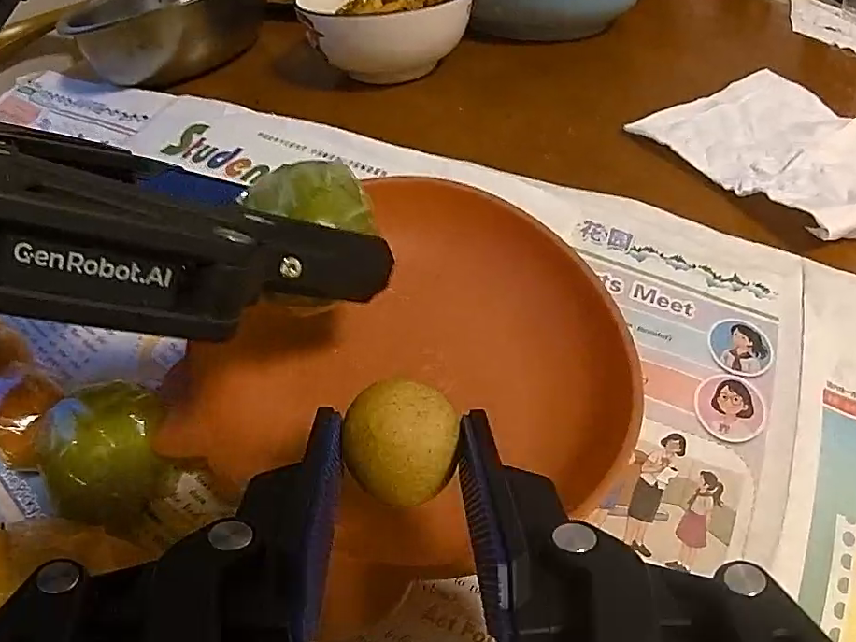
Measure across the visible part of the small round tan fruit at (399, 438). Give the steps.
Physical size: about 2.7 cm
Edge pixels: (391, 505), (407, 379)
Apparent size = sqrt((407 - 391)^2 + (505 - 379)^2) = 127 px
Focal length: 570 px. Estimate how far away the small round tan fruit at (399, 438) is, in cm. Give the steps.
Distance from the camera = focal length * physical size / apparent size = 570 * 2.7 / 127 = 12.1 cm
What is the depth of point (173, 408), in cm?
16.2
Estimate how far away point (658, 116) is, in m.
0.298
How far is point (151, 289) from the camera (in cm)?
8.9
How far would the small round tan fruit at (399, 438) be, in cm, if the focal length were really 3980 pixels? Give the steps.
Distance from the camera = focal length * physical size / apparent size = 3980 * 2.7 / 127 = 84.6 cm
